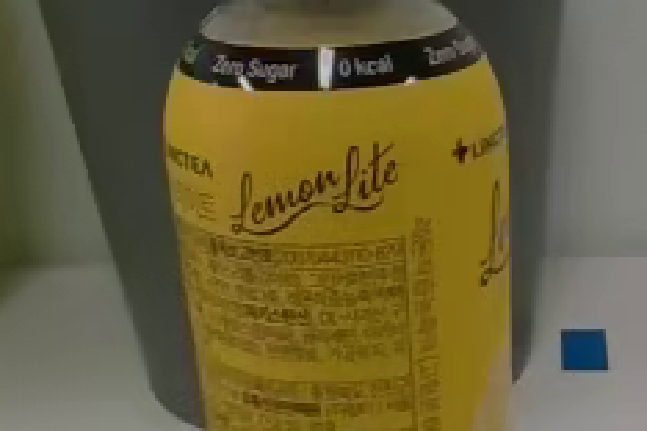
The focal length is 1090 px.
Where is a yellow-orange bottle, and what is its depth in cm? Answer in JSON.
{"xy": [341, 194], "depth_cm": 17.8}
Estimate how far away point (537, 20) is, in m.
0.364
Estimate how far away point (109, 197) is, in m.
0.371
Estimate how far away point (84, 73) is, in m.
0.345
